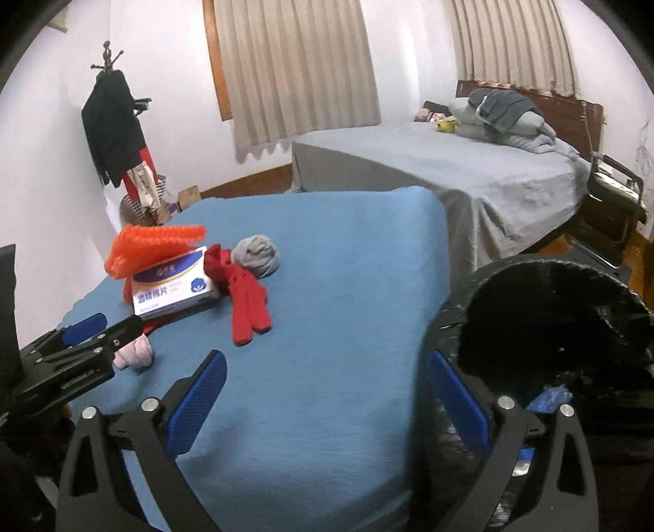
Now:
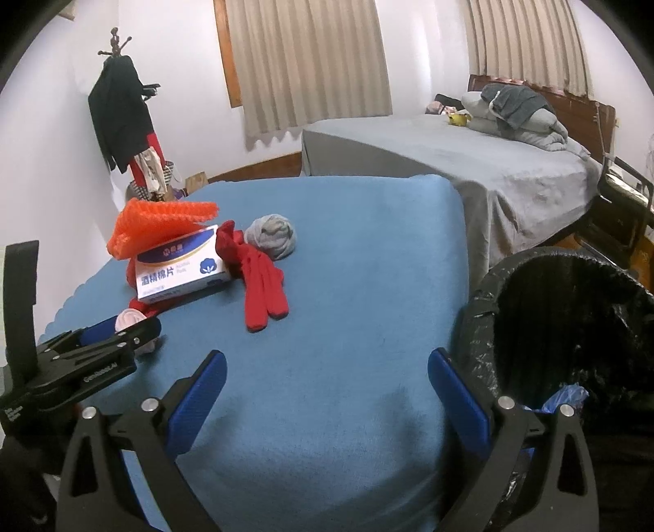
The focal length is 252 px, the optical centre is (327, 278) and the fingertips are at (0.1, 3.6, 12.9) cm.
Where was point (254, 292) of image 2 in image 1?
[240, 309]
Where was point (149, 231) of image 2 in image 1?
[143, 254]
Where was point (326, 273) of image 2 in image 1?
[306, 289]
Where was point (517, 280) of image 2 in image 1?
[491, 289]
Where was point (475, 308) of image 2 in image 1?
[441, 320]
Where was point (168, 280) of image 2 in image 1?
[162, 299]
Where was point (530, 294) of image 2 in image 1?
[506, 301]
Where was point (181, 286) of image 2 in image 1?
[174, 304]
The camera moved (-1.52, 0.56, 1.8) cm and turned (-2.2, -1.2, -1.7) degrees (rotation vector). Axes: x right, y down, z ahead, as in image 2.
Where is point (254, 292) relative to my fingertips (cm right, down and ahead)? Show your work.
Same point in image 1: (240, 309)
Lens distortion: small
Without the rotation = (240, 309) rotated by (2.2, 1.2, 1.7) degrees = (245, 297)
Disparity in x = 245 − 254 = -9 px, too small to triangulate
Estimated depth ≈ 21.1 cm
Right of the camera ≈ -6.3 cm
Down from the camera ≈ 1.2 cm
Offset = (right, down, depth) − fingertips = (-6.3, 1.2, 21.1) − (0.1, 3.6, 12.9) = (-6.4, -2.4, 8.2) cm
If I closed now, would that point be between the fingertips? no
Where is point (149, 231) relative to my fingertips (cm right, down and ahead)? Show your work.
Same point in image 1: (143, 254)
Lens distortion: too large to triangulate
Estimated depth ≈ 18.1 cm
Right of the camera ≈ -16.0 cm
Down from the camera ≈ -4.2 cm
Offset = (right, down, depth) − fingertips = (-16.0, -4.2, 18.1) − (0.1, 3.6, 12.9) = (-16.1, -7.8, 5.2) cm
If I closed now, would that point be between the fingertips? no
